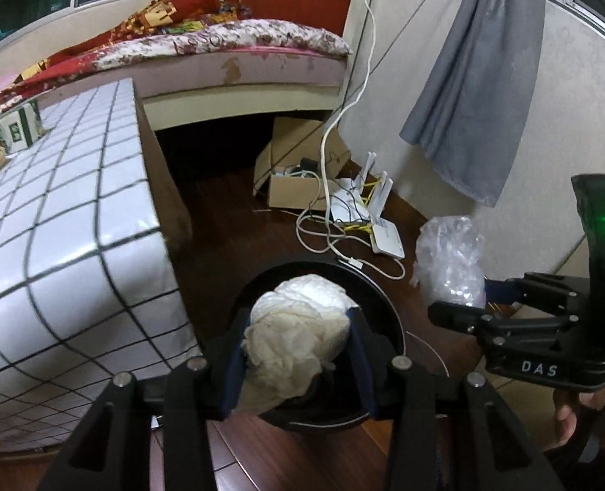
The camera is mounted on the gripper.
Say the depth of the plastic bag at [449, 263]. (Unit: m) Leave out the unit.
0.164

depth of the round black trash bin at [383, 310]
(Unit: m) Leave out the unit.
0.348

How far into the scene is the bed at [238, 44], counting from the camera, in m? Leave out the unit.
0.530

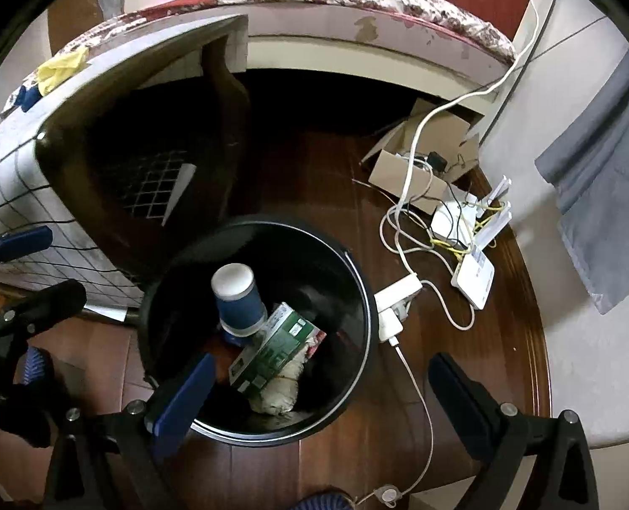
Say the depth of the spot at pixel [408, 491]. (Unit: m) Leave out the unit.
0.308

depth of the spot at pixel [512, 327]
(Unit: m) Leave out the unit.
0.506

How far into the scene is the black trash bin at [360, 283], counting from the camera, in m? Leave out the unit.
0.257

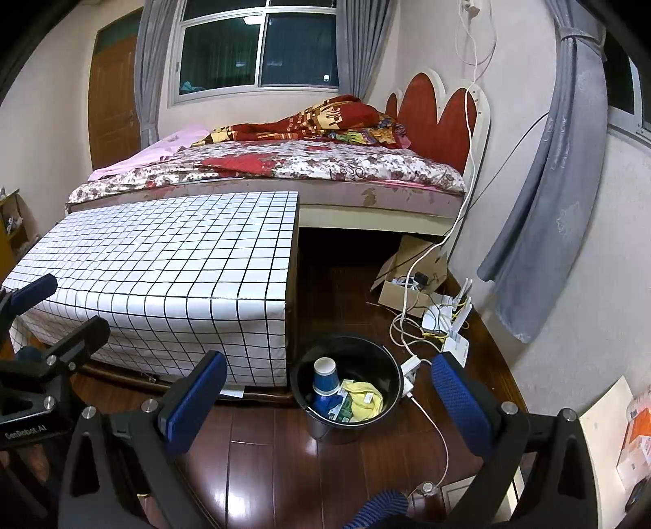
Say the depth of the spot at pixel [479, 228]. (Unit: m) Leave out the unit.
0.913

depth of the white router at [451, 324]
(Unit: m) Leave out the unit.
0.937

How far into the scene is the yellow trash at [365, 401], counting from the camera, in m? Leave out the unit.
0.536

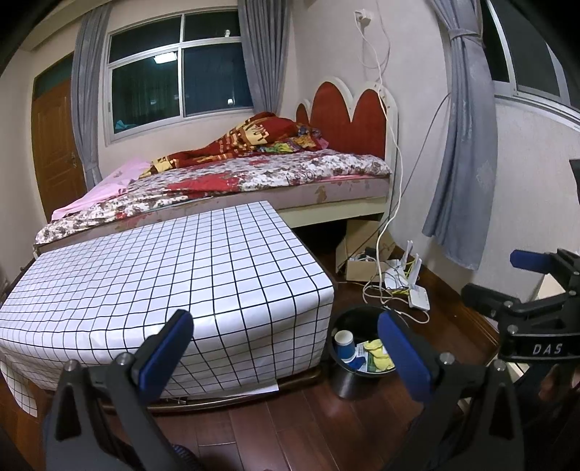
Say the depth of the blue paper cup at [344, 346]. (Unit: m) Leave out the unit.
0.558

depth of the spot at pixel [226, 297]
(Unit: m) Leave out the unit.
0.386

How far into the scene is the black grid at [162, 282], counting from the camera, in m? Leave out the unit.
0.430

